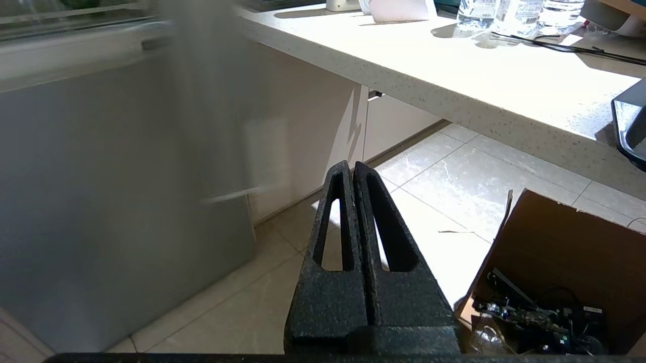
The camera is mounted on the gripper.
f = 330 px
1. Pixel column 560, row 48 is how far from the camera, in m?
0.505 m
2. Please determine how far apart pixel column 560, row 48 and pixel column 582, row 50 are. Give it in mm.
29 mm
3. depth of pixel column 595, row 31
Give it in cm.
56.6 cm
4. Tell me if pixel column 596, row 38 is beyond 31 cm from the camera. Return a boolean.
True
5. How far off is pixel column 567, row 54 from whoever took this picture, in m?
0.487 m
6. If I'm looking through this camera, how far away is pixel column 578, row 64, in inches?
18.0 in
